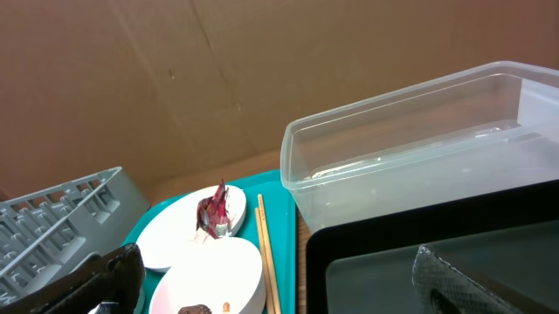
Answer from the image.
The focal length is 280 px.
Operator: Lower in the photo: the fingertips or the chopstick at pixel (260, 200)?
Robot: In the photo, the fingertips appear lower than the chopstick at pixel (260, 200).
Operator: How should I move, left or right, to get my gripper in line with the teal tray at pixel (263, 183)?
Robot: To center on the teal tray at pixel (263, 183), the arm must translate left.
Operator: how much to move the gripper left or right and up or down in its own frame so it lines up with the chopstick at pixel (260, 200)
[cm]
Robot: The alignment correction needed for the chopstick at pixel (260, 200) in the tool frame is 3 cm left and 19 cm down.
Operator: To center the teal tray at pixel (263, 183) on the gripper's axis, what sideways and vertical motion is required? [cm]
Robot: The alignment correction needed for the teal tray at pixel (263, 183) in the tool frame is 3 cm left and 19 cm down.
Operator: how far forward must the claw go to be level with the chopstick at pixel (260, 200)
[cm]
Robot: Ignoring sideways offset, the chopstick at pixel (260, 200) is ahead of the fingertips along the gripper's pointing direction by 32 cm.
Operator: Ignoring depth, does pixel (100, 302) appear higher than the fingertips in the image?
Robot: No.
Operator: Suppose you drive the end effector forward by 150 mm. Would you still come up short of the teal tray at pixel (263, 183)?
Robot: yes
